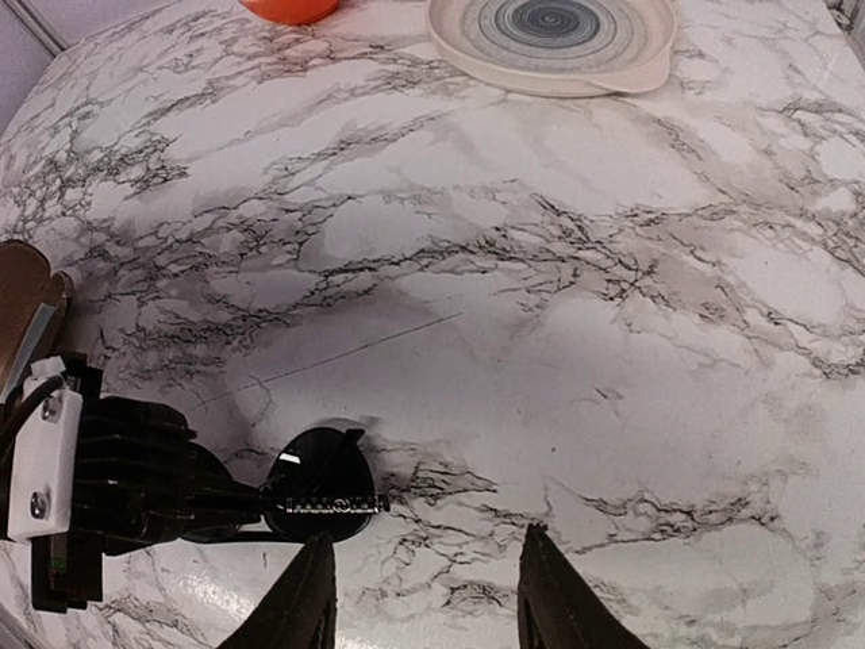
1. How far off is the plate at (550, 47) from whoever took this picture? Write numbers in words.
Twenty-eight centimetres.
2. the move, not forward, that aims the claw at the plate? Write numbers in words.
Nine centimetres right; fourteen centimetres up.
